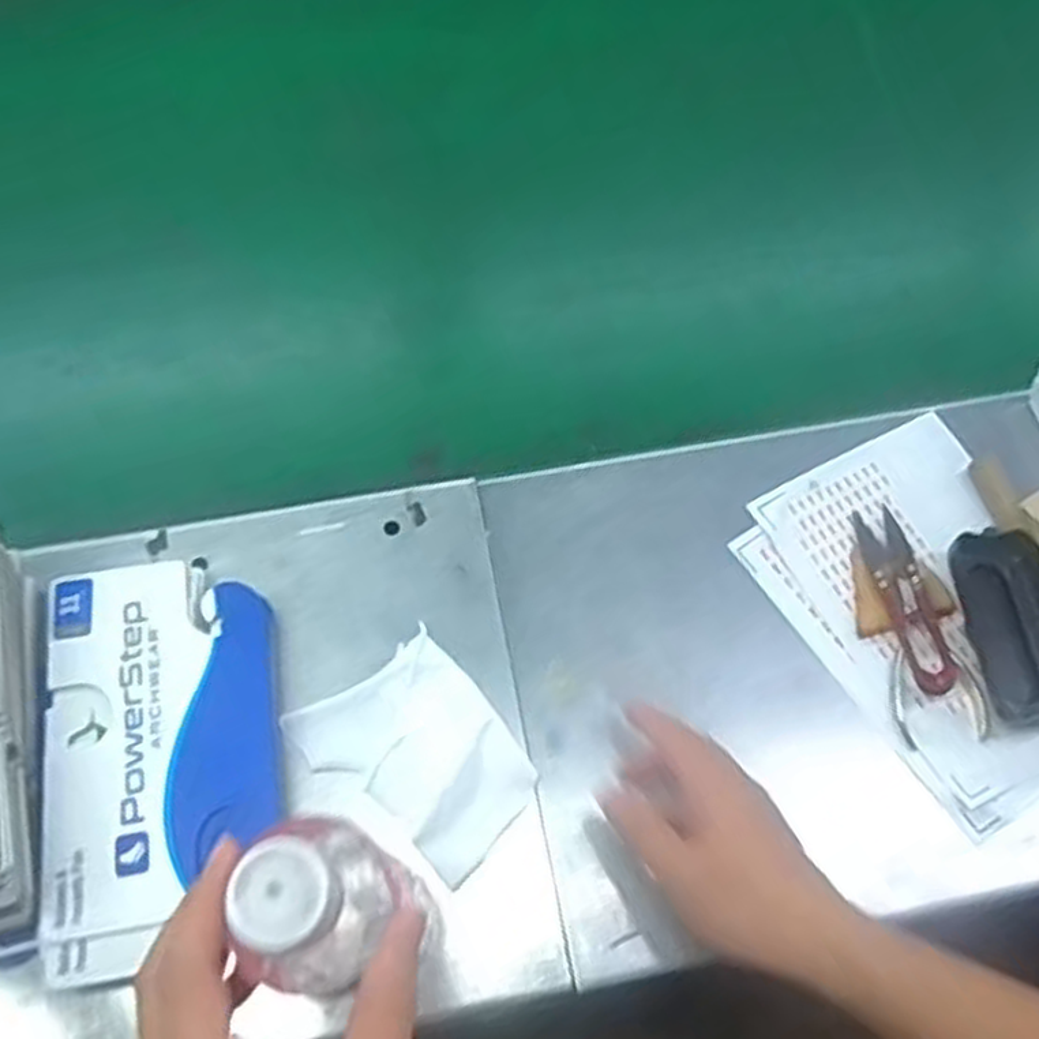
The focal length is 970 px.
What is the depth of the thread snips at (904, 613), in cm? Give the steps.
Opposite edges: (853, 512), (942, 696)
True span ≈ 11.9 cm
Span in the image = √((942 - 853)² + (696 - 512)²) = 204 px
Distance from the camera = focal length · true span / span in the image = 970 · 11.9 / 204 = 56.6 cm
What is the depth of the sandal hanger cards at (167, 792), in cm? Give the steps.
Opposite edges: (140, 565), (129, 978)
True span ≈ 21.8 cm
Span in the image = √((140 - 129)² + (978 - 565)²) = 413 px
Distance from the camera = focal length · true span / span in the image = 970 · 21.8 / 413 = 51.2 cm
